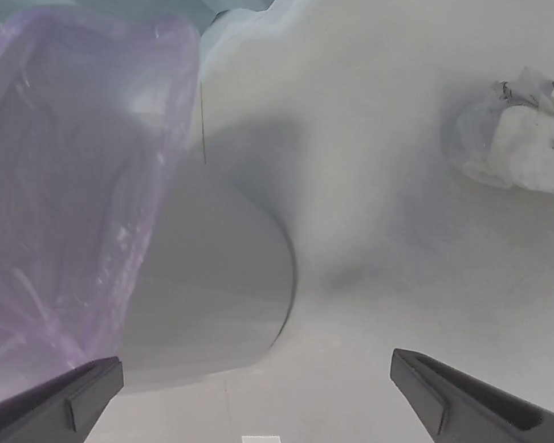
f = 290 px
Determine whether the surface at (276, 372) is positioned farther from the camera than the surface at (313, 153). No
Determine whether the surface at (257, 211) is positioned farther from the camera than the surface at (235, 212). Yes
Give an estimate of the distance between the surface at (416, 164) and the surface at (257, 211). 13.9 cm
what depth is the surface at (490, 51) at 21.9 cm
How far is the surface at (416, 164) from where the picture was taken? 23.0 cm
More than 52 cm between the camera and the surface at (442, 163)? No
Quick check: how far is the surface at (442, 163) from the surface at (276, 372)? 21.9 cm
